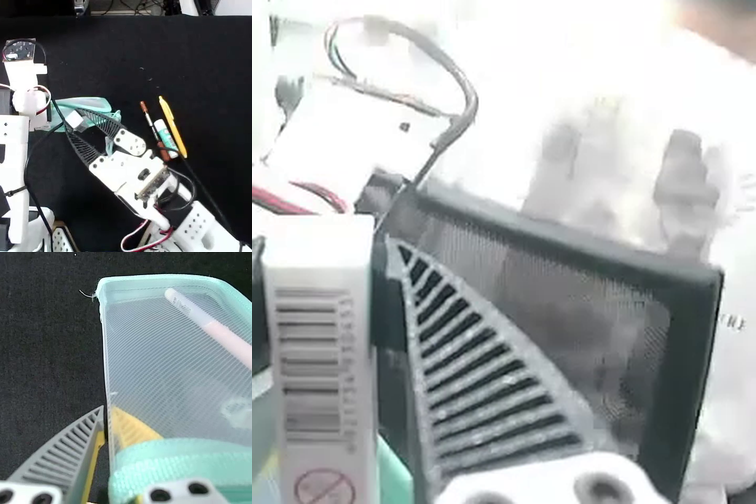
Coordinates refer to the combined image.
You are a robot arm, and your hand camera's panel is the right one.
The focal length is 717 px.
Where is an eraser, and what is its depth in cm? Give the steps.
Location: (318, 398)
Opposite edges: (272, 387), (374, 385)
Apparent size = √((374 - 272)² + (387 - 385)²) = 102 px
True size ≈ 1.9 cm
Depth = focal length × true size / apparent size = 717 × 1.9 / 102 = 13.4 cm
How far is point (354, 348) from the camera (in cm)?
13.0
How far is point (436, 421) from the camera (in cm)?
9.1
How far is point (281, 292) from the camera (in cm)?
12.6
